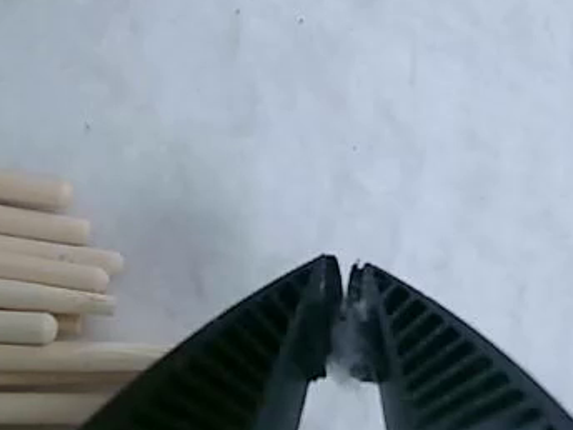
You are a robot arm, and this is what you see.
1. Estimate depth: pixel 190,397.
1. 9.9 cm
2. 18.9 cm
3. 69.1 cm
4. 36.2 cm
1
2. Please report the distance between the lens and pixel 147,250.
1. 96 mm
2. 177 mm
2
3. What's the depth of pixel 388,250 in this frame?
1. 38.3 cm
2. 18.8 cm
2
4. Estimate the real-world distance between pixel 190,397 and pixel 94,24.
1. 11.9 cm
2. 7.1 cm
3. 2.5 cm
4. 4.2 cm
1
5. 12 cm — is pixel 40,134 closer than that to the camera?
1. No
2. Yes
1
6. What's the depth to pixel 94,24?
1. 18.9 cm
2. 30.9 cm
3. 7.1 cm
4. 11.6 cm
1
